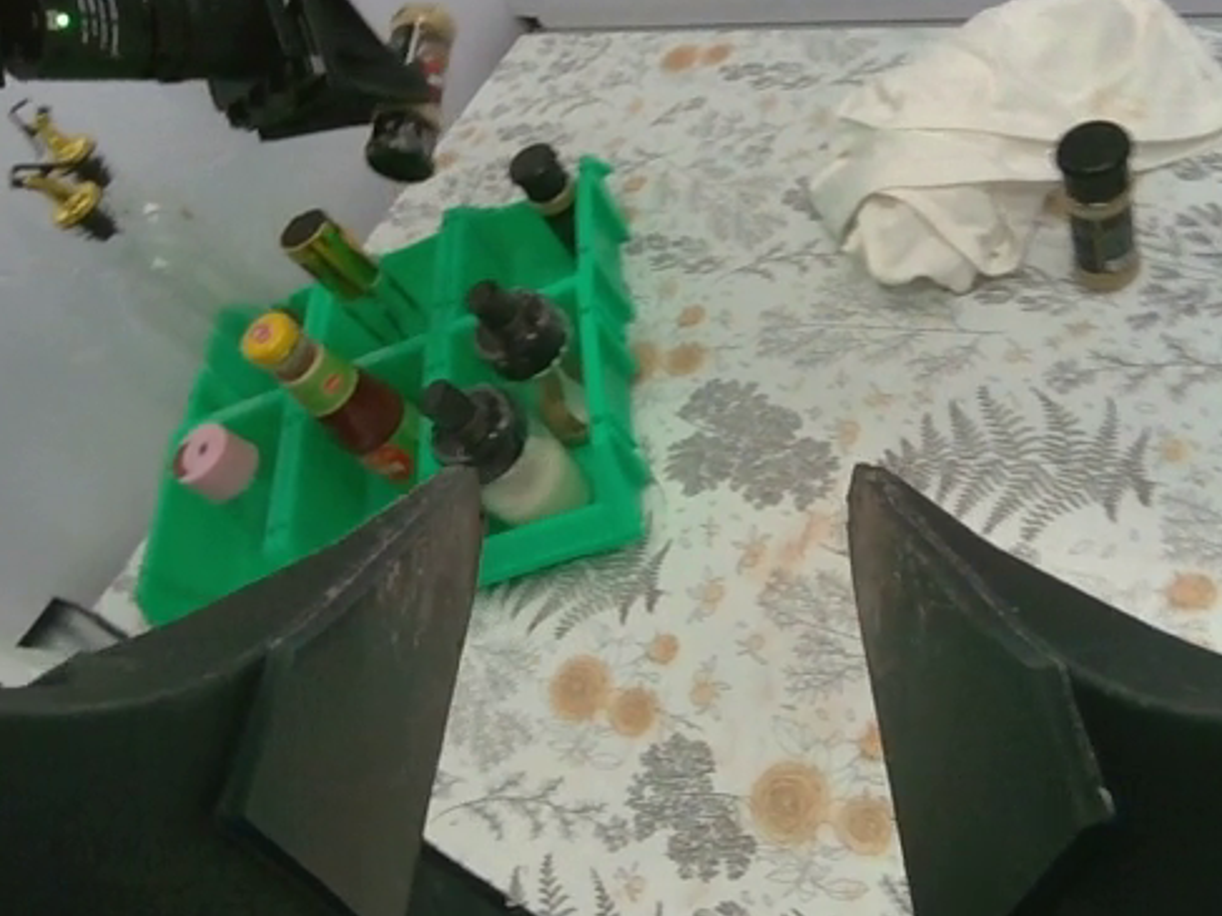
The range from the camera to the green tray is 68.1 cm.
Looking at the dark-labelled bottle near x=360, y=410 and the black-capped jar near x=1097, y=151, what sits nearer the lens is the black-capped jar.
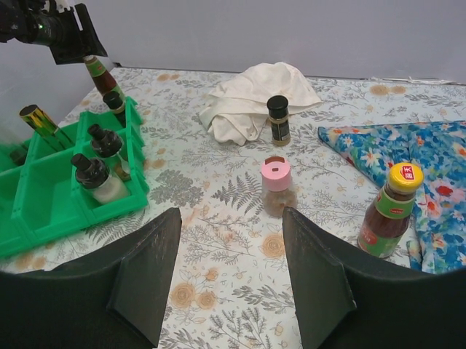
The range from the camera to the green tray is 62.8 cm.
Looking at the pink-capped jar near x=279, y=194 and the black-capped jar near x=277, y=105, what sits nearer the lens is the pink-capped jar.
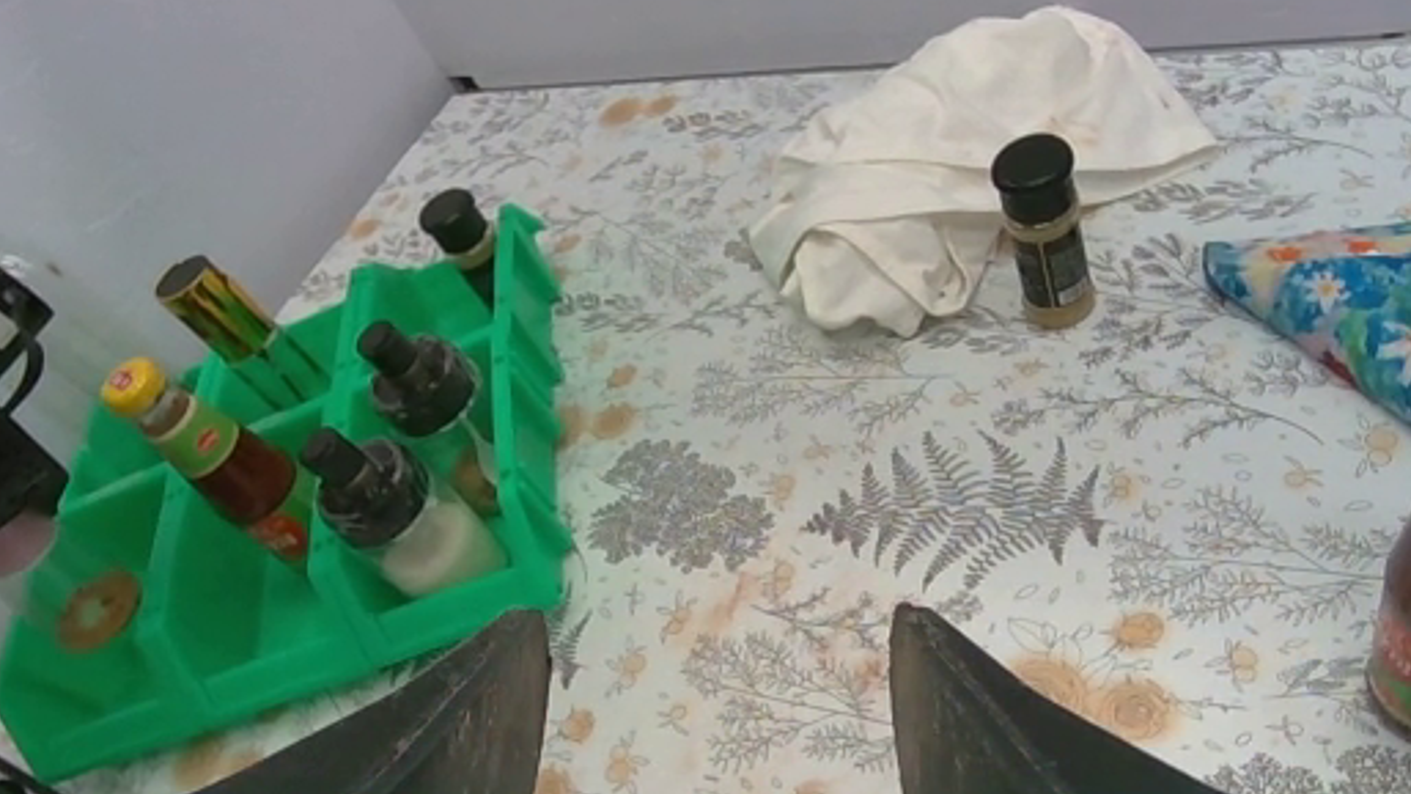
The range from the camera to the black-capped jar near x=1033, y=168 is 53.7 cm.
